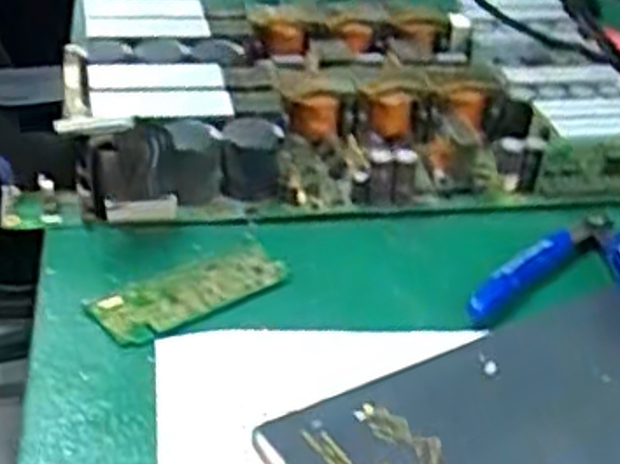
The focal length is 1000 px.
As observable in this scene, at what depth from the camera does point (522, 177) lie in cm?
52.9

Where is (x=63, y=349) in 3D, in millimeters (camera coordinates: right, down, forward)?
(-99, 47, 401)

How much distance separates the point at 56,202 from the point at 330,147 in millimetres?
146

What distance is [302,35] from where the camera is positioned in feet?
1.974

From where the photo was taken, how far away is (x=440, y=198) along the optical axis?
1.699 ft

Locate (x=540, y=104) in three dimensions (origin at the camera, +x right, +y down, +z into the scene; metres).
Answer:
(0.127, -0.071, 0.555)

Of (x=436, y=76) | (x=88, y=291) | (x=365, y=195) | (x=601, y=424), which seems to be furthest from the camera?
(x=436, y=76)

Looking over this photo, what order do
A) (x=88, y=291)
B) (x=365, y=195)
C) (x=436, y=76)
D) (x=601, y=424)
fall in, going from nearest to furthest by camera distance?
(x=601, y=424) < (x=88, y=291) < (x=365, y=195) < (x=436, y=76)

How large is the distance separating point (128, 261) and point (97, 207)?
0.039m

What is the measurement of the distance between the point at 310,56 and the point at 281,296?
18.4 cm

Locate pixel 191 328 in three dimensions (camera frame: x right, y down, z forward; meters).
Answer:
(-0.049, 0.040, 0.417)

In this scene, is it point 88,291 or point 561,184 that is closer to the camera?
point 88,291

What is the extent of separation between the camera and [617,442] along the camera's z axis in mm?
368

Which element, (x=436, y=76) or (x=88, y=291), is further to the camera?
(x=436, y=76)

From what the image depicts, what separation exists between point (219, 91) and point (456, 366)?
0.206m

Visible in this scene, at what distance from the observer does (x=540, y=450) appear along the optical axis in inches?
14.29

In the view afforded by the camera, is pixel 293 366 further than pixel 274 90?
No

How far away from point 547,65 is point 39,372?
36.2 cm

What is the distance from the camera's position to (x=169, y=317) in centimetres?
42.0

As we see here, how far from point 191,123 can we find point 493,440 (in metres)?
0.223

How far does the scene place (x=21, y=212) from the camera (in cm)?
47.6

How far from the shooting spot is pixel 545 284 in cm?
46.3

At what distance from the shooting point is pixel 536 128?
21.11 inches
